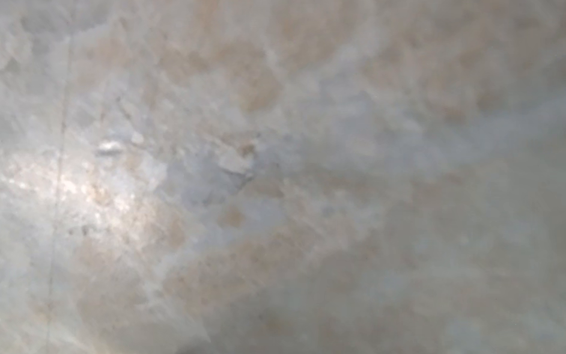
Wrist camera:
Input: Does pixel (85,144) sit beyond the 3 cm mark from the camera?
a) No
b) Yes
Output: b
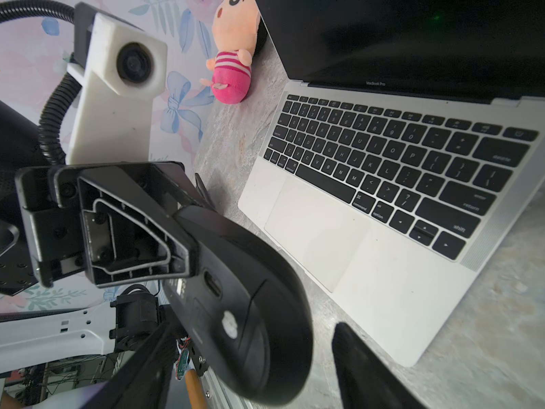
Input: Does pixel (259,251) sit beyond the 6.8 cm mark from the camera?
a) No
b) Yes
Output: b
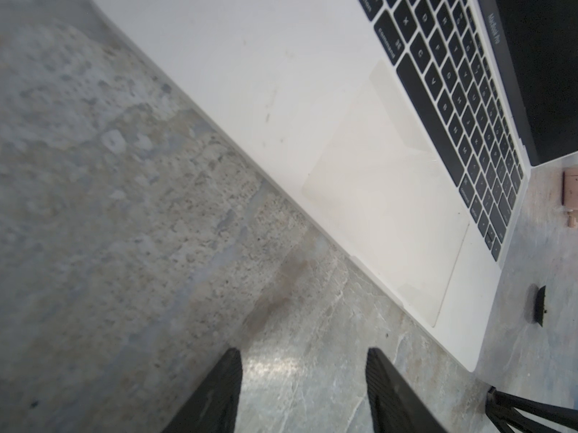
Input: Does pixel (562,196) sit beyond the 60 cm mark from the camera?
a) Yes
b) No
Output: b
